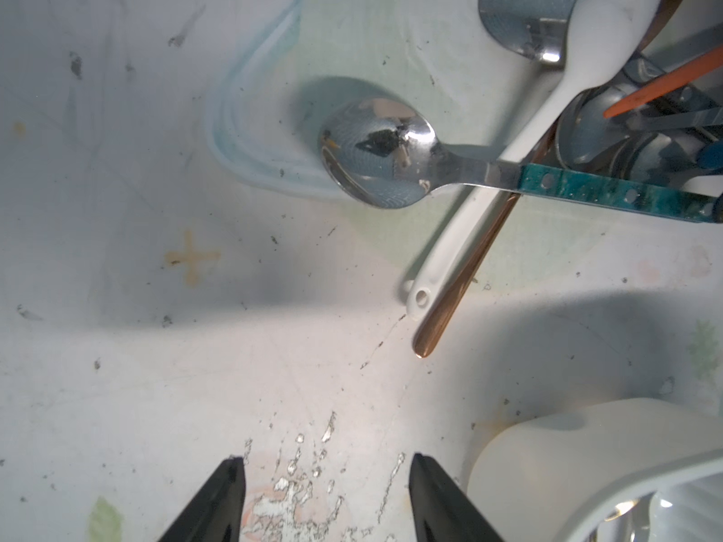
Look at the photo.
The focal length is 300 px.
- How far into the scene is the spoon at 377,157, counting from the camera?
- Estimated at 0.134 meters.
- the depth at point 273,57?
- The depth is 0.133 meters.
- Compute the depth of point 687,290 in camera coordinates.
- Estimated at 0.199 meters.
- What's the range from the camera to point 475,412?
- Approximately 0.175 meters.
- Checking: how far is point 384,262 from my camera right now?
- It's about 0.154 meters away.
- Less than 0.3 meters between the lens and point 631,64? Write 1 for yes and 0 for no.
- 1
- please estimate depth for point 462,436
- About 0.174 meters from the camera.
